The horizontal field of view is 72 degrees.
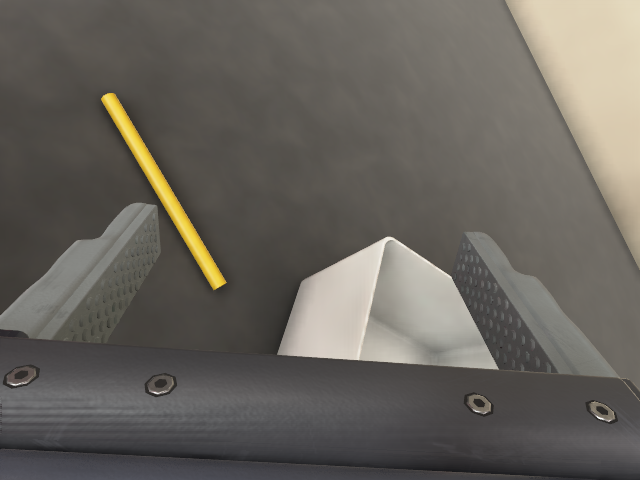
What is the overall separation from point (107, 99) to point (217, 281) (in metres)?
0.17

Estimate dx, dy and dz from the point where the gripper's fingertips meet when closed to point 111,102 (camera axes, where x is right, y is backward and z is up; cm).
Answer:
(-16.5, -19.1, 11.1)

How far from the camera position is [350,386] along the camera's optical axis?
0.07m

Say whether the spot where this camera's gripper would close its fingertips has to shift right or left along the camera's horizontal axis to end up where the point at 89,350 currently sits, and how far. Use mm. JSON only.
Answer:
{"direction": "left", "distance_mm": 35}

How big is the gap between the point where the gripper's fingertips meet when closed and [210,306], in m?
0.22

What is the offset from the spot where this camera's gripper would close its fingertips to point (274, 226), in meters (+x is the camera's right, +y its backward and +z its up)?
(-0.040, -0.252, 0.013)

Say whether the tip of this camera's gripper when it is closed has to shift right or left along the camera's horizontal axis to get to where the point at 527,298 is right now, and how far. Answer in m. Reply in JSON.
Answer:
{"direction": "right", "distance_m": 0.062}

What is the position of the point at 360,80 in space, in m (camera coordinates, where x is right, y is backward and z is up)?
(0.052, -0.568, 0.206)

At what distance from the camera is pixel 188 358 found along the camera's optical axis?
0.241ft

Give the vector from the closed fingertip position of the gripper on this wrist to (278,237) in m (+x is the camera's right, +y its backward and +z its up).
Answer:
(-0.036, -0.250, 0.003)

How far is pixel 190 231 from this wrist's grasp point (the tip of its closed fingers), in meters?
0.22

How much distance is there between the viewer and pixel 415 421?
67 millimetres

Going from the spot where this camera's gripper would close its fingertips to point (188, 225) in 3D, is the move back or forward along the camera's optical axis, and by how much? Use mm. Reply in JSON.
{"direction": "forward", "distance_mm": 192}

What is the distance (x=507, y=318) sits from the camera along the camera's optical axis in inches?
4.85

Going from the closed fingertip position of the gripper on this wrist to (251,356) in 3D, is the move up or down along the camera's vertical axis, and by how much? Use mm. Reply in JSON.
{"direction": "down", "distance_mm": 19}

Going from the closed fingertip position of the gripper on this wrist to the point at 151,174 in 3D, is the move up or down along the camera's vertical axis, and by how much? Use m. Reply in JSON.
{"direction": "up", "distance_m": 0.053}

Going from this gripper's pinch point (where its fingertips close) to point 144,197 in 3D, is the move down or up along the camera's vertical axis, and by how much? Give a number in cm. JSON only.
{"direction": "up", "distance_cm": 3.5}

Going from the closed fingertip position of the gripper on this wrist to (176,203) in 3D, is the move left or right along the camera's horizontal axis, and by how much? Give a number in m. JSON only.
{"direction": "left", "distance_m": 0.113}
